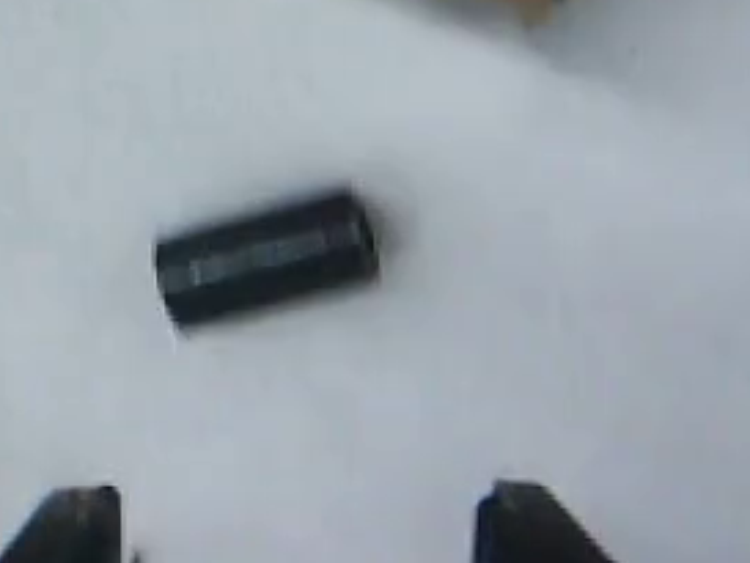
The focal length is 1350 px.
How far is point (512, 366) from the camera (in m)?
0.23
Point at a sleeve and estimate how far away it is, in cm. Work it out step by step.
Position in the image: (270, 256)
Opposite edges: (159, 286), (374, 229)
Span in pixels = √((374 − 159)² + (286 − 229)²) = 222 px
Actual span ≈ 3.7 cm
Depth = focal length × actual span ÷ span in pixels = 1350 × 3.7 ÷ 222 = 22.5 cm
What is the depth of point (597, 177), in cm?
22.3
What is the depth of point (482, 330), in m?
0.23
